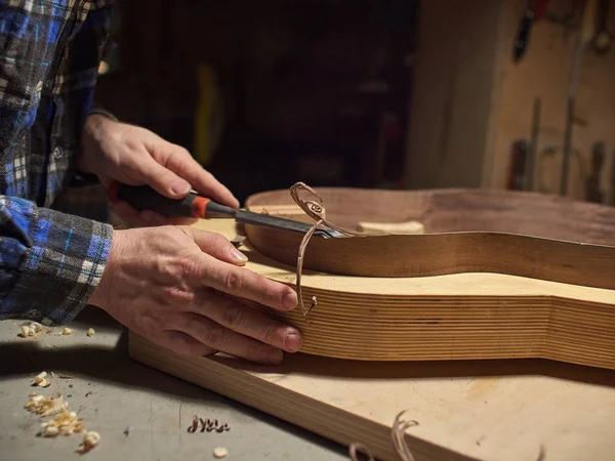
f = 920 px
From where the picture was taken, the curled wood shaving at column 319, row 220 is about thirty-one inches away.
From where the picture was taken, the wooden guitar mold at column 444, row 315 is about thirty inches away.
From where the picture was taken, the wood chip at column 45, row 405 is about twenty-nine inches away.
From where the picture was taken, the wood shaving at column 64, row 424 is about twenty-eight inches away.
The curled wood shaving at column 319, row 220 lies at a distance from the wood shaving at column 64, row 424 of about ten inches.
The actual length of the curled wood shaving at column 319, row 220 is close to four inches.
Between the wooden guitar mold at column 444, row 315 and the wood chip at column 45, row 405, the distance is thirteen inches.
